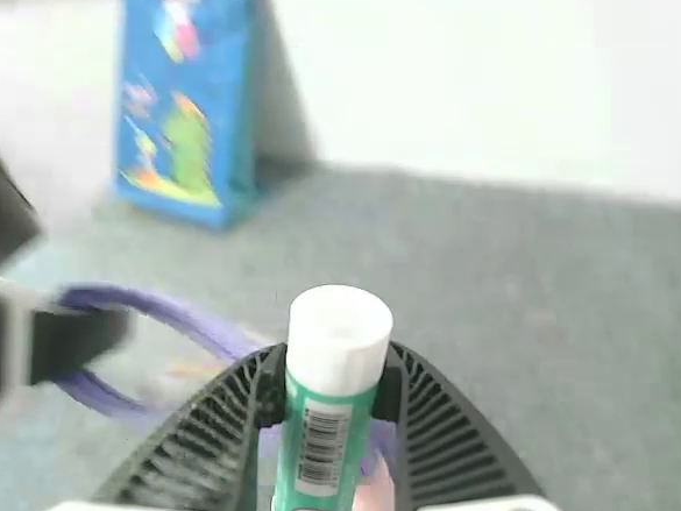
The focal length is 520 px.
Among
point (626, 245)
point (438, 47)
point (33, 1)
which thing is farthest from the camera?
point (33, 1)

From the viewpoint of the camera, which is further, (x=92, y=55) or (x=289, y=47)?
(x=92, y=55)

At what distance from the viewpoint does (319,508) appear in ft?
0.440

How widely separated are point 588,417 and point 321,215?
33.0 cm

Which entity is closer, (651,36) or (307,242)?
(651,36)

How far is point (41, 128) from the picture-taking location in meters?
1.030

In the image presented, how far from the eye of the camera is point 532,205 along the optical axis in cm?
49.1

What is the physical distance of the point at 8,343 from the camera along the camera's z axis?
168mm

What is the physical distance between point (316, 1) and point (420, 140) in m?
0.171

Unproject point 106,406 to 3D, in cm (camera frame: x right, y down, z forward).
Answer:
(-8.8, 5.7, 20.3)

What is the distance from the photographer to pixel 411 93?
52.5cm

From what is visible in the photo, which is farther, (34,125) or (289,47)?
(34,125)

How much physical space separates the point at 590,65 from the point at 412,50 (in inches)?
6.27

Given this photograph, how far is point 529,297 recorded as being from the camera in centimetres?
40.7

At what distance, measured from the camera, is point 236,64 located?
544mm

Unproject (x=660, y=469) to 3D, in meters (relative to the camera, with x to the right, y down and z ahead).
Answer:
(0.180, 0.120, 0.288)

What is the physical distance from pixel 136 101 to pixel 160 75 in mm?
51

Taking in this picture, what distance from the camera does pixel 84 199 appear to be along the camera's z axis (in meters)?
1.129

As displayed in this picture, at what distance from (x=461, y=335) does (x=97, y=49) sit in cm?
68.8

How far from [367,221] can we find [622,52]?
265 mm

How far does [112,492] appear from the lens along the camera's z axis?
79 millimetres

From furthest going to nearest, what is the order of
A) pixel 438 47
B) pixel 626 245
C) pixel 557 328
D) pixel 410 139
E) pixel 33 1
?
pixel 33 1 > pixel 410 139 > pixel 438 47 > pixel 626 245 > pixel 557 328

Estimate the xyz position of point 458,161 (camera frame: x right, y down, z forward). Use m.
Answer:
(0.124, -0.100, 0.548)
